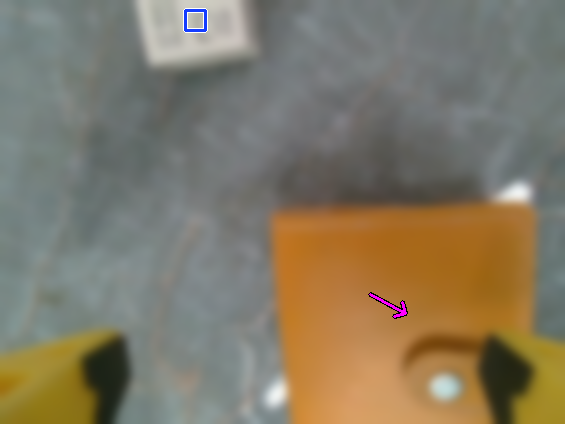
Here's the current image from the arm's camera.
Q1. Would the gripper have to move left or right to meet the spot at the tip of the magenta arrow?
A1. Should be right.

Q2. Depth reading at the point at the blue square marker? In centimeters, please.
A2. Estimated at 10.3 centimetres.

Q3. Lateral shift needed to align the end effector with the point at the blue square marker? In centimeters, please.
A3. My estimate is 3.0 centimetres to the left.

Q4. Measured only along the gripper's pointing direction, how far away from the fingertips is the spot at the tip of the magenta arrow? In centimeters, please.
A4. About 1.3 centimetres.

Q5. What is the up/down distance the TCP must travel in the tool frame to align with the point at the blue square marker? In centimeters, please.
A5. 7.3 centimetres up in the tool frame.

